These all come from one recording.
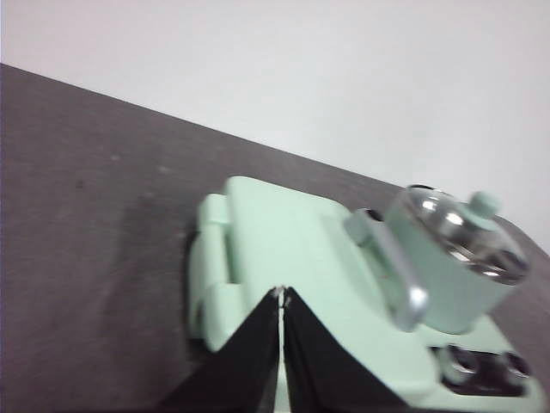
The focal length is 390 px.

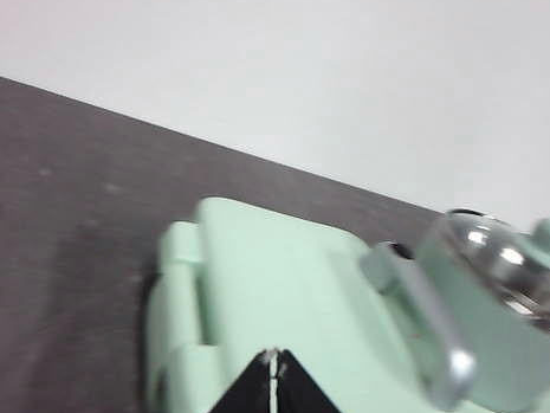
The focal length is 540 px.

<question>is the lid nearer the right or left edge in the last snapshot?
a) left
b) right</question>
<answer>b</answer>
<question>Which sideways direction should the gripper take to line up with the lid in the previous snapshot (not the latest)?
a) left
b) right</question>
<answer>b</answer>
